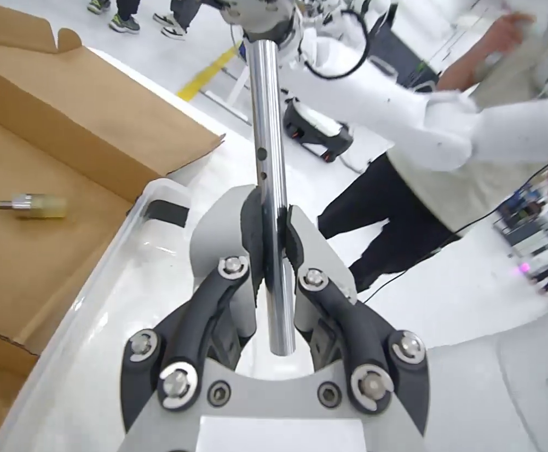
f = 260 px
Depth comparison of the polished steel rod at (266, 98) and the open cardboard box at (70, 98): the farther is the open cardboard box.
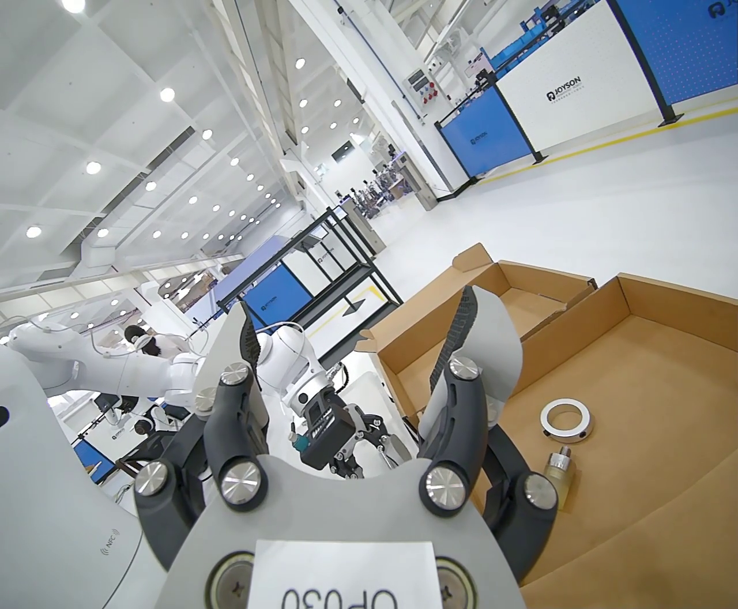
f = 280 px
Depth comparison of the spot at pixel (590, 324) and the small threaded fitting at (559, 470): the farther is the spot at pixel (590, 324).
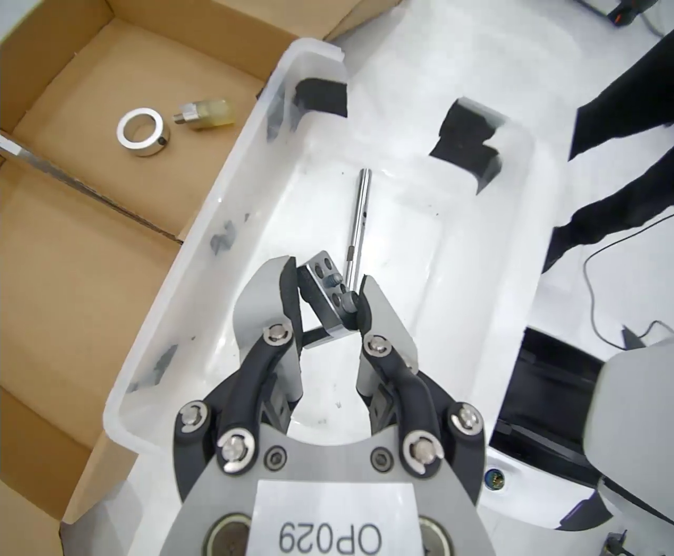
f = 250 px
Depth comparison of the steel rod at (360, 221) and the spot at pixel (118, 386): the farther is the steel rod at (360, 221).
